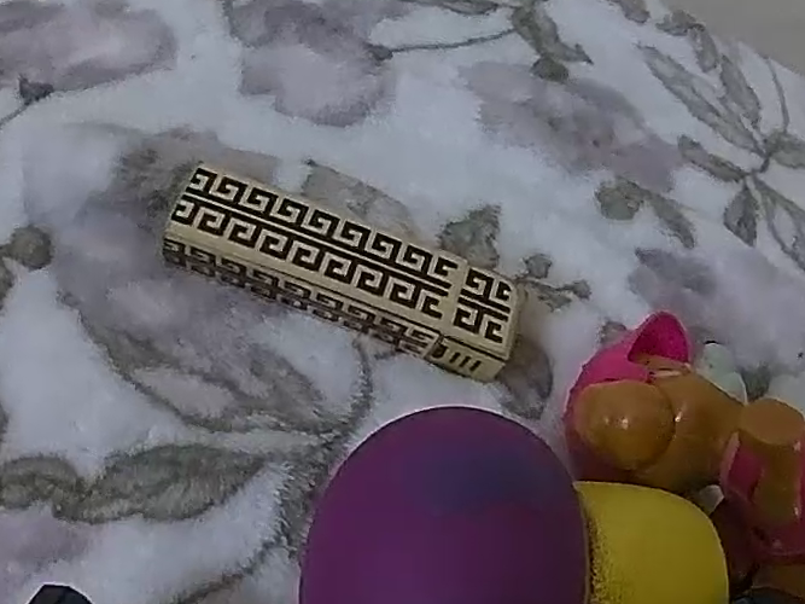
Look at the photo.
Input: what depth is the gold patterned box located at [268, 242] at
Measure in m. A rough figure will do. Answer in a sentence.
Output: The gold patterned box located at [268, 242] appears at a camera distance of 0.15 m.
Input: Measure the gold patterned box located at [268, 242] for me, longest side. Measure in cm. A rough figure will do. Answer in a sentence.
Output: End to end, the gold patterned box located at [268, 242] spans about 8 cm.
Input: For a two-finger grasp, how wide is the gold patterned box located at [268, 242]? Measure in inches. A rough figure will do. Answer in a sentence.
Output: Side to side, the width of the gold patterned box located at [268, 242] is about 1 in.
